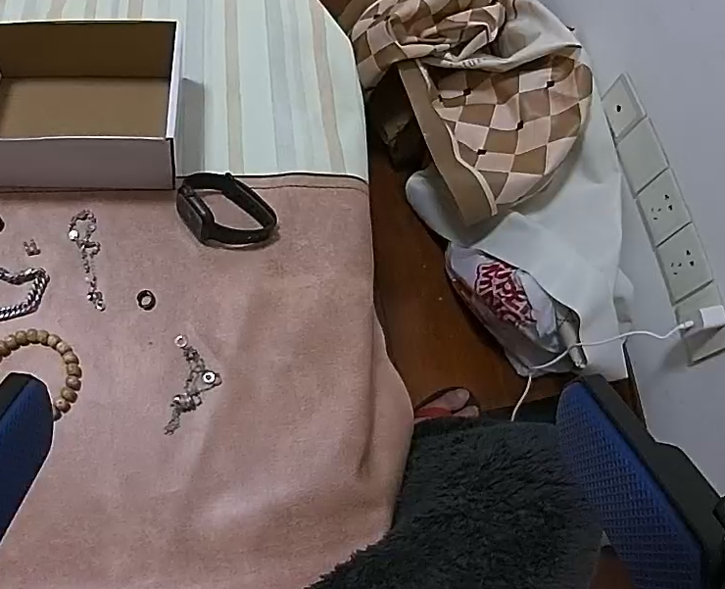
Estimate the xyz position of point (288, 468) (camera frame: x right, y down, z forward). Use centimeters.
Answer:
(-4.7, 11.8, 39.3)

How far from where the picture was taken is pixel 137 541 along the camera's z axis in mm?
352

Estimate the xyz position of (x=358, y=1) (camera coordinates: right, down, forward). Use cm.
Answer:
(-0.1, -49.9, 95.0)

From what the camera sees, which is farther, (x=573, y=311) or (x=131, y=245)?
(x=573, y=311)

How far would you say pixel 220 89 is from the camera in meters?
0.487

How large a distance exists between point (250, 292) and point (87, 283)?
11.9 centimetres

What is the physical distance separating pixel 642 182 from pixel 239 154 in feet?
2.063

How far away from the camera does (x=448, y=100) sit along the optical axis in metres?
0.899

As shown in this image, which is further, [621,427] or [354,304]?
[354,304]

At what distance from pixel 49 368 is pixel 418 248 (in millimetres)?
679

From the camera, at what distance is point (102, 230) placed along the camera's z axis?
1.376 ft

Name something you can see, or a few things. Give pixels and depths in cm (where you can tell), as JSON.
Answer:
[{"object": "black watch", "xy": [226, 210], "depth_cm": 44.9}, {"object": "power strip", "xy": [672, 227], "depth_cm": 77.7}, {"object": "small cloth-covered table", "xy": [290, 423], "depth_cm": 40.6}, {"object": "wooden bead bracelet", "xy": [27, 347]}]

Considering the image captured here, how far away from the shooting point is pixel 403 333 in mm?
914

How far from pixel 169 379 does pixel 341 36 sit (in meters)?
0.352

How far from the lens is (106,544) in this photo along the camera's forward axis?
345mm

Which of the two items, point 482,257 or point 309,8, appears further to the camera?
point 482,257

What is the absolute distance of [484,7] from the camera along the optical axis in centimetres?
82.8

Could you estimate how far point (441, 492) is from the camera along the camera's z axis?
36.3 cm
